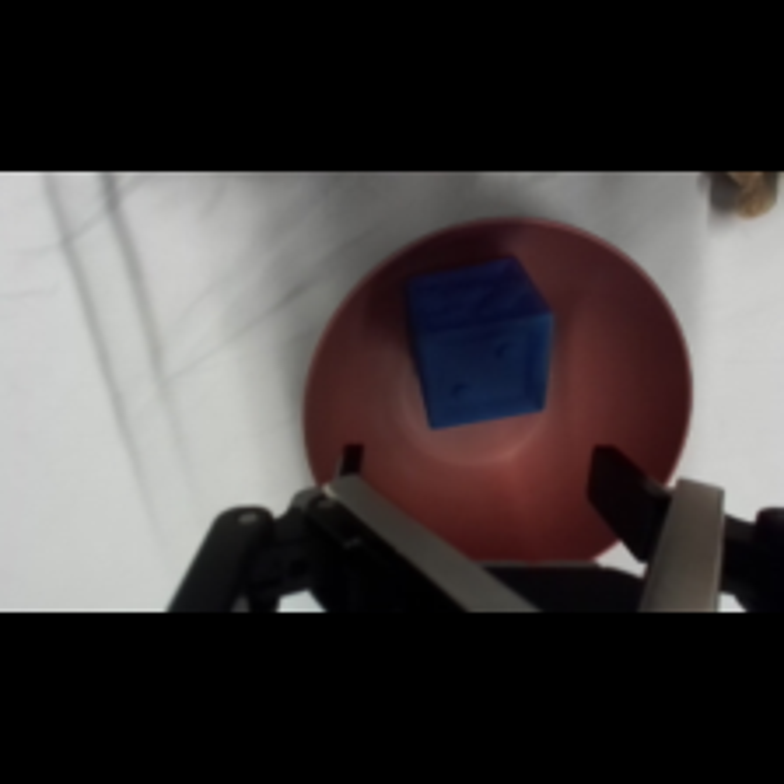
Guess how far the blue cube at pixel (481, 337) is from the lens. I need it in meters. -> Around 0.171m
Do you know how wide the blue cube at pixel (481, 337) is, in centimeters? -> Around 5.6cm
